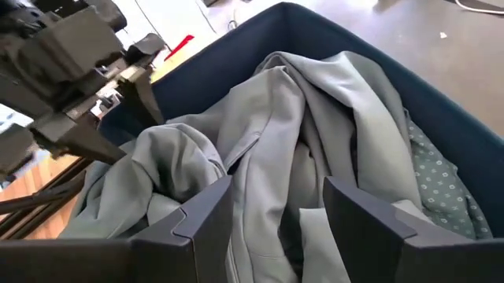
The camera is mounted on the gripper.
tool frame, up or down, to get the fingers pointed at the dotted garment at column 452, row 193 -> Down.
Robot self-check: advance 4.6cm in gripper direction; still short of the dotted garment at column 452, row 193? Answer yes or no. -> Yes.
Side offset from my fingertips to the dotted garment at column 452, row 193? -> Right by 5.9in.
